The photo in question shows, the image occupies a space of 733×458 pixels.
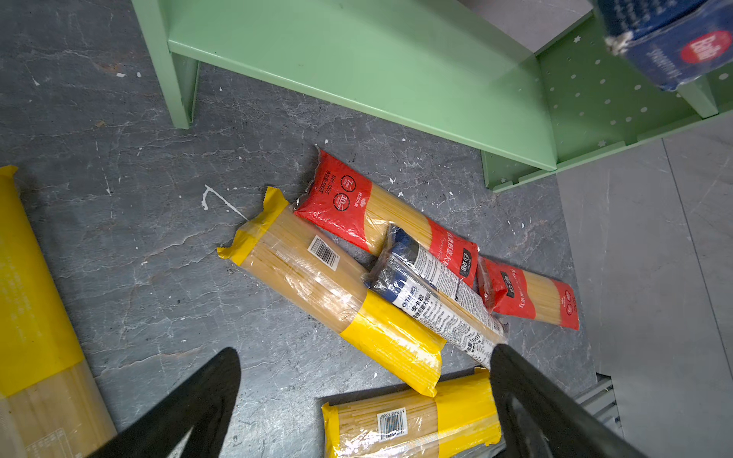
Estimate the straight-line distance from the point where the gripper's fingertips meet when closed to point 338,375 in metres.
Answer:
0.24

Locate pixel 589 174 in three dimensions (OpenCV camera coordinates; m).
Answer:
(0.560, -0.098, 0.641)

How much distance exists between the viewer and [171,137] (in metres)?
0.27

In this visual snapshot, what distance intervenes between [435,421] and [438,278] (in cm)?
16.3

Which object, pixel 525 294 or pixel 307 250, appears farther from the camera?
pixel 525 294

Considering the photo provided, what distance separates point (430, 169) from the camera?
439 mm

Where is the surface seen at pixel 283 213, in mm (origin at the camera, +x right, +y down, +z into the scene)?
(-91, -4, 281)

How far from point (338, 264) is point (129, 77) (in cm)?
27.8

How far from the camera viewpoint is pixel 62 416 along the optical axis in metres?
0.18

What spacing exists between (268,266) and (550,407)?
0.805 feet

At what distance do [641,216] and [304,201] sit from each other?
2.369 feet

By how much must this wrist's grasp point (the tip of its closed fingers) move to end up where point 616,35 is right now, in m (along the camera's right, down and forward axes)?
(0.097, -0.116, 0.003)

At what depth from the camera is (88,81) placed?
0.24 metres

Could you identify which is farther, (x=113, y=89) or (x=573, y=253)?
(x=573, y=253)

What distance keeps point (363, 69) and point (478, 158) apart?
0.35 m

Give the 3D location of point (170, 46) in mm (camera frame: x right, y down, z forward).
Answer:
(-131, -106, 170)

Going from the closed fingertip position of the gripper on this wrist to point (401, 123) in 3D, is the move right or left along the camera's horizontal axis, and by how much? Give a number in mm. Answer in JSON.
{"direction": "right", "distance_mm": 37}

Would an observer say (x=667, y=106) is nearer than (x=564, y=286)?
Yes

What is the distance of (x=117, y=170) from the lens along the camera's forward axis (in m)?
0.24

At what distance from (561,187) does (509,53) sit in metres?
0.46

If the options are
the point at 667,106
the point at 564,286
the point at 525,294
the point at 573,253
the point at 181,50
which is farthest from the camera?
the point at 573,253

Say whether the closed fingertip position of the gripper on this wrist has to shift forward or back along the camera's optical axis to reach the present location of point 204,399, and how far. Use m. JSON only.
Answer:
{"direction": "back", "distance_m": 0.020}

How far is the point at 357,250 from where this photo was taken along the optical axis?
1.131 ft

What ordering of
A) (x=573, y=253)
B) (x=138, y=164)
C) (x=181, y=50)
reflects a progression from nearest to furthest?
(x=181, y=50)
(x=138, y=164)
(x=573, y=253)

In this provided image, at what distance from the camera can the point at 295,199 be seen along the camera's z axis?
31.7 centimetres

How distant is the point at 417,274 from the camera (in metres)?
0.33

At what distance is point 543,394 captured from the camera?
7.1cm
